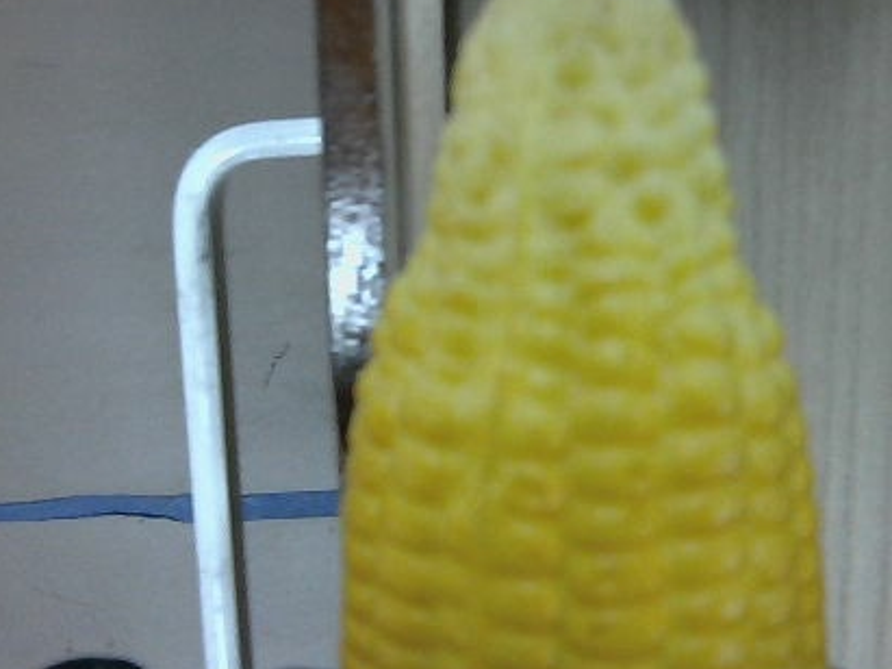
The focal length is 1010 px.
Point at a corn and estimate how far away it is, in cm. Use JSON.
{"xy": [584, 537], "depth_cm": 9.4}
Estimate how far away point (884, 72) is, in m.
0.236
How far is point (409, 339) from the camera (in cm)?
10.2
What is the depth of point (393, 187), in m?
0.167
